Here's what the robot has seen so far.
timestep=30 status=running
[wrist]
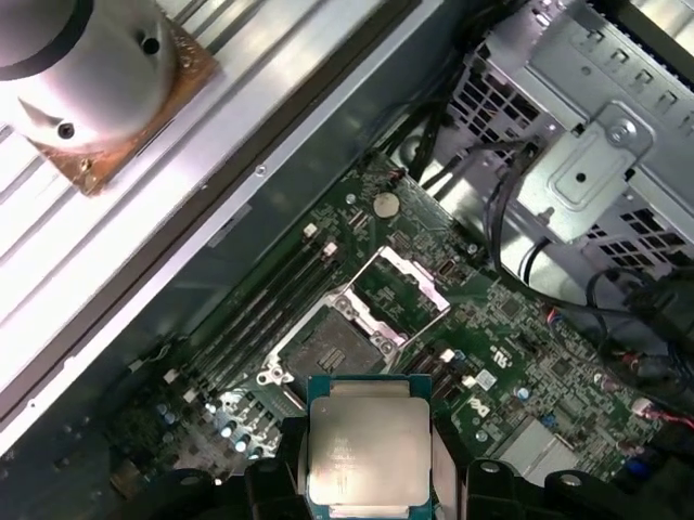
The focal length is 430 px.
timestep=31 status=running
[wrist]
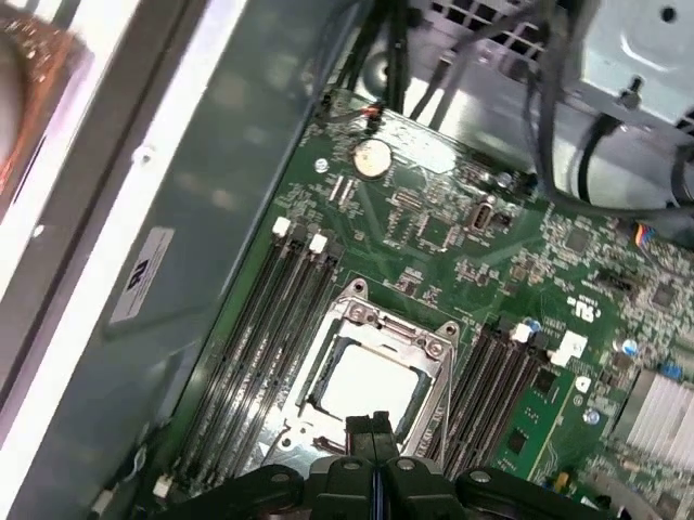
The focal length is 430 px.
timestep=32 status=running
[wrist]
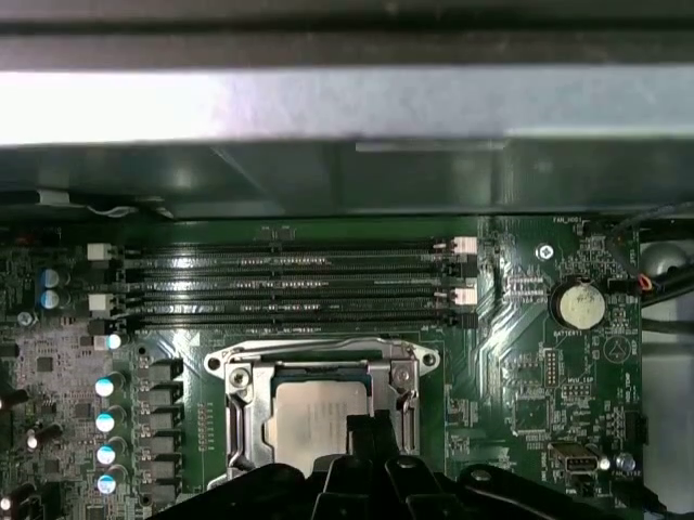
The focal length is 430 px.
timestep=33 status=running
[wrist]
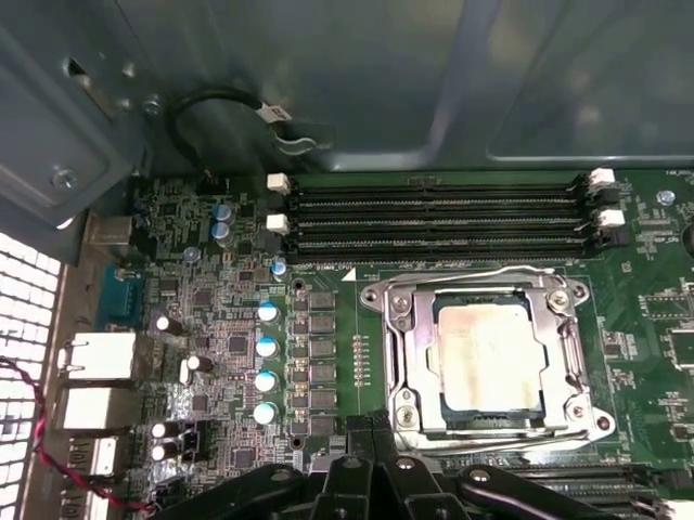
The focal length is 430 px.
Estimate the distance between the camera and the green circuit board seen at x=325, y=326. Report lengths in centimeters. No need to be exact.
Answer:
Roughly 18 centimetres from the viewpoint.
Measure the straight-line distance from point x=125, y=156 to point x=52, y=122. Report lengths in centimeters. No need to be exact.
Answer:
Roughly 3 centimetres in a straight line.
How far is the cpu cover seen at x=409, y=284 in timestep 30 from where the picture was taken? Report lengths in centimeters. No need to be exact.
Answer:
Its depth is about 33 centimetres.
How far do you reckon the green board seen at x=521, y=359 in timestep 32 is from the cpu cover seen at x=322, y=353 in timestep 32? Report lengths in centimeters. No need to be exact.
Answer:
It comes to 9 centimetres.
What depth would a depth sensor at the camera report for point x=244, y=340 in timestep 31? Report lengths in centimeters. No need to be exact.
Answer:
Point x=244, y=340 in timestep 31 sits about 23 centimetres away.
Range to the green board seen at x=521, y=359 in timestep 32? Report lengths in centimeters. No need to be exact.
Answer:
Maybe 19 centimetres.
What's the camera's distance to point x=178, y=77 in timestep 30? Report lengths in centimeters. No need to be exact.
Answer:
Maybe 35 centimetres.
